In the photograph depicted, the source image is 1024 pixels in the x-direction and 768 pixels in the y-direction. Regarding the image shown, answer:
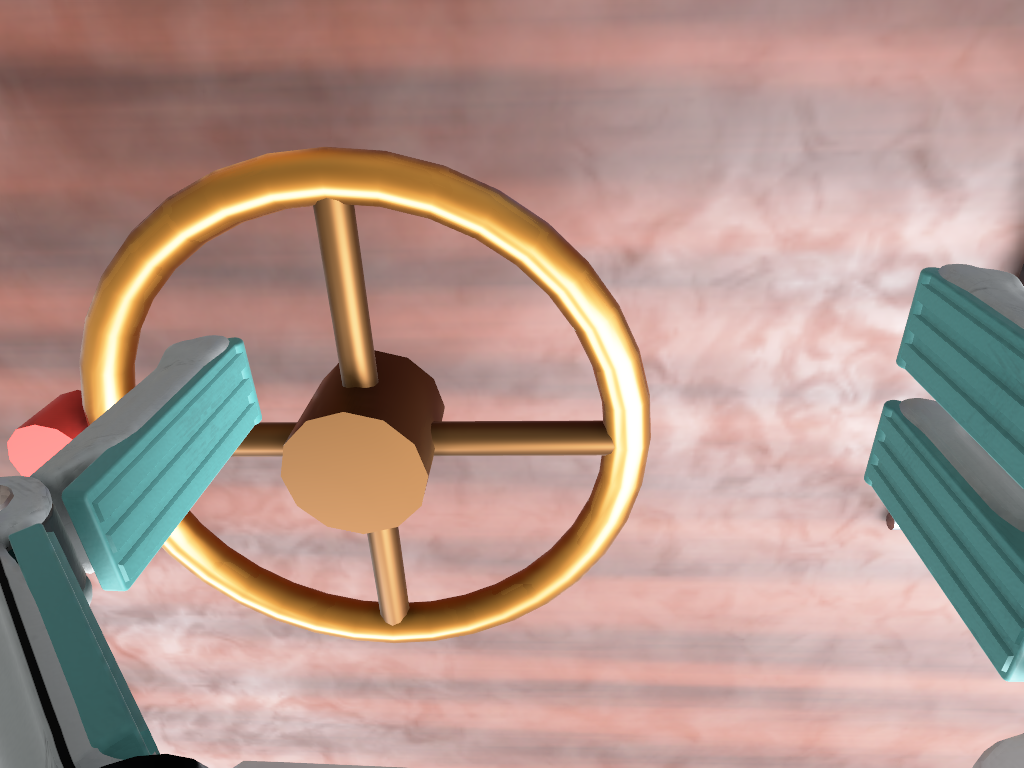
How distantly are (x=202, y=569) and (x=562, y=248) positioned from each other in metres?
0.18

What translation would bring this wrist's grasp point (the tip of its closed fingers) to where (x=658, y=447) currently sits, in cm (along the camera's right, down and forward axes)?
(7.5, 3.7, 26.0)

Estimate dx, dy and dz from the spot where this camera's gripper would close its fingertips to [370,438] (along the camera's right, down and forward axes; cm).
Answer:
(-5.3, 1.8, 8.2)

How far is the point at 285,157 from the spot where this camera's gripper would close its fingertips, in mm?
113

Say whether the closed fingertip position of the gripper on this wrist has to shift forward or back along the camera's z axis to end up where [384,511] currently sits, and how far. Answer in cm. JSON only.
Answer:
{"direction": "forward", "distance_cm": 9.5}

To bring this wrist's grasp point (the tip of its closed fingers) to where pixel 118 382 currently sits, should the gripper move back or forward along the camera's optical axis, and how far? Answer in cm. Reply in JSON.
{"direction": "forward", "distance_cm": 9.6}

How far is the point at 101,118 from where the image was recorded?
12.42 inches

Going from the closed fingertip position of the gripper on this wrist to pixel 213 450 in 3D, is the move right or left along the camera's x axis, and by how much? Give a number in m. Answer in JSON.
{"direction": "left", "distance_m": 0.062}

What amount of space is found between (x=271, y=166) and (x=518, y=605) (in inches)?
7.01

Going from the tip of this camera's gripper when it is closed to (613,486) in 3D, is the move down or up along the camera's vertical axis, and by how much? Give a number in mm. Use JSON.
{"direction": "down", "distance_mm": 37}

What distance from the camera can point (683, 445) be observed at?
1.275 feet

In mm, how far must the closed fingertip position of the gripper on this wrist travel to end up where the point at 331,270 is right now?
103

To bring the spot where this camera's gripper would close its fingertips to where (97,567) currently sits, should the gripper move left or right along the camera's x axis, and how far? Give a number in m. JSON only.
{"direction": "left", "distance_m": 0.067}

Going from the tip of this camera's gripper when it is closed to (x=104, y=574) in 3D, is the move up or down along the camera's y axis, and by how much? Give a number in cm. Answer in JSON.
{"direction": "down", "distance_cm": 2.8}

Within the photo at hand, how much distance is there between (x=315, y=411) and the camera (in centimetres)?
21.4

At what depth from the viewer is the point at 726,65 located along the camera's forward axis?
0.971 feet

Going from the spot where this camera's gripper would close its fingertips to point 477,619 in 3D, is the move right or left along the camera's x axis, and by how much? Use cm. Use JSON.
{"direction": "left", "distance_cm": 2.3}

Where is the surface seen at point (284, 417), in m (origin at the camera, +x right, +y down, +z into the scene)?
(-0.130, 0.019, 0.389)

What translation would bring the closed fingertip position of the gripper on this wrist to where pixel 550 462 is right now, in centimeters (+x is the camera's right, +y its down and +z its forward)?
(1.3, 4.7, 26.7)

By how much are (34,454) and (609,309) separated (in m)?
0.20
